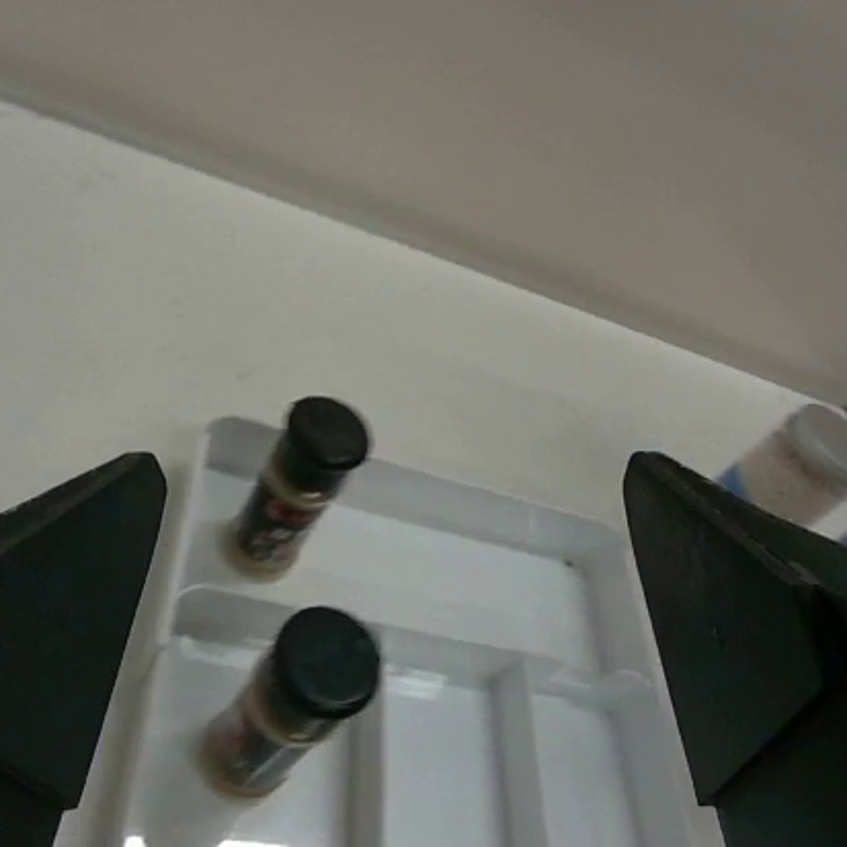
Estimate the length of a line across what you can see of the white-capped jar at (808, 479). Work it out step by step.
Actual span ≈ 5.6 cm
Endpoints: (770, 435), (833, 508)
Apparent span = √((833 - 770)² + (508 - 435)²) = 96 px
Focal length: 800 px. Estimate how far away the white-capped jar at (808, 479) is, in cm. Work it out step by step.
Depth = focal length × actual span / apparent span = 800 × 5.6 / 96 = 46.7 cm
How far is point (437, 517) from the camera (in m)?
0.483
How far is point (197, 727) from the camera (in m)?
0.345
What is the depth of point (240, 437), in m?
0.429
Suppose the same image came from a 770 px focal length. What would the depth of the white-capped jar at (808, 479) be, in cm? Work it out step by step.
Depth = focal length × actual span / apparent span = 770 × 5.6 / 96 = 44.9 cm
